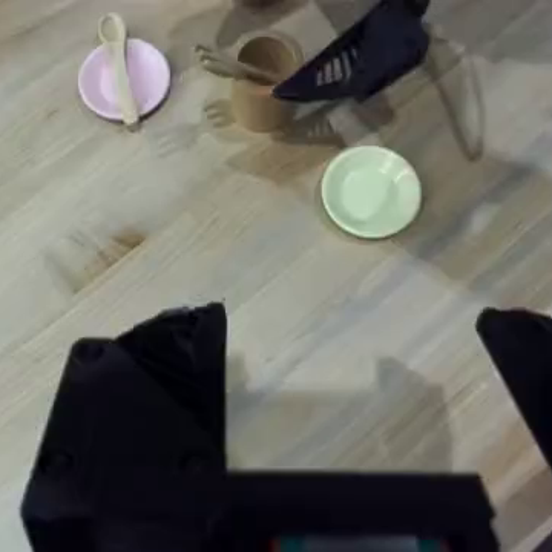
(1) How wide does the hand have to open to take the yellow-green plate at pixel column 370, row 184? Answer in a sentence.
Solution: The yellow-green plate at pixel column 370, row 184 measures 8.0 centimetres across.
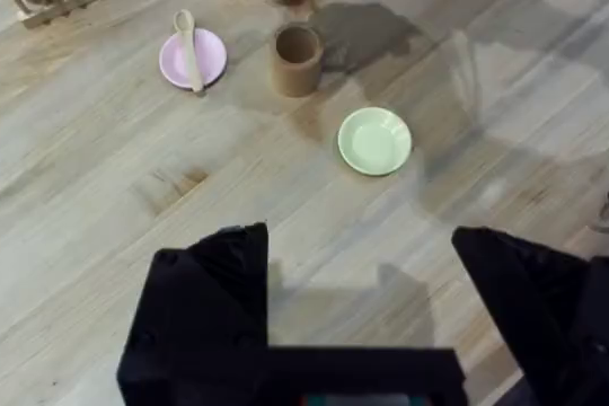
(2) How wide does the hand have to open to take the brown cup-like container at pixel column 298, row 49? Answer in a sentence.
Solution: The brown cup-like container at pixel column 298, row 49 measures 5.0 centimetres across.
